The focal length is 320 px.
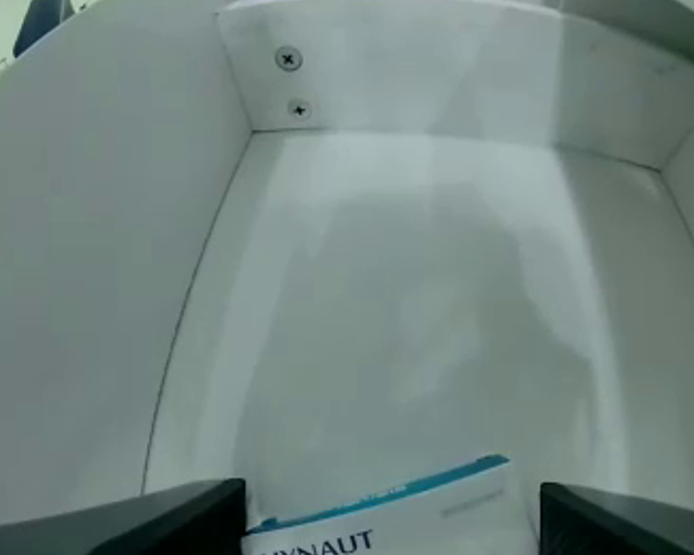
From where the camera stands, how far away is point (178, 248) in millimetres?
144

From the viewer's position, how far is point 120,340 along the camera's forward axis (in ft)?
0.357

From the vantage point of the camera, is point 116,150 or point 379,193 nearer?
point 116,150

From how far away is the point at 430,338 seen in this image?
12.6 cm

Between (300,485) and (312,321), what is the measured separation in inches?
2.61

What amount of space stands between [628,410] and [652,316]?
2.07 inches

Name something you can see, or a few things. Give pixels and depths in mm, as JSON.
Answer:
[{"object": "bare drawer floor", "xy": [455, 278], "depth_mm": 138}]

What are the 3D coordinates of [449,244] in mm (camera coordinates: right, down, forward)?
(48, -16, 147)

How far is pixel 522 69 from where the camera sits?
14.3 centimetres

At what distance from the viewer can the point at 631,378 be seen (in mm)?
105

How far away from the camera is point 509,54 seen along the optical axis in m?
0.139

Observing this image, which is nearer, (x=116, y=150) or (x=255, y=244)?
(x=116, y=150)

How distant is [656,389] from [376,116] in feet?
0.670

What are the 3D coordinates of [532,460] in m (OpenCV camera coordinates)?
(0.070, 0.069, 0.097)

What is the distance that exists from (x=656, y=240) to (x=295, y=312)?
20.2 centimetres

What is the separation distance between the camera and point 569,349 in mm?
116

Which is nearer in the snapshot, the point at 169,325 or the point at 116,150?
the point at 116,150

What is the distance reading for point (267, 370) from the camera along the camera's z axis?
0.128m
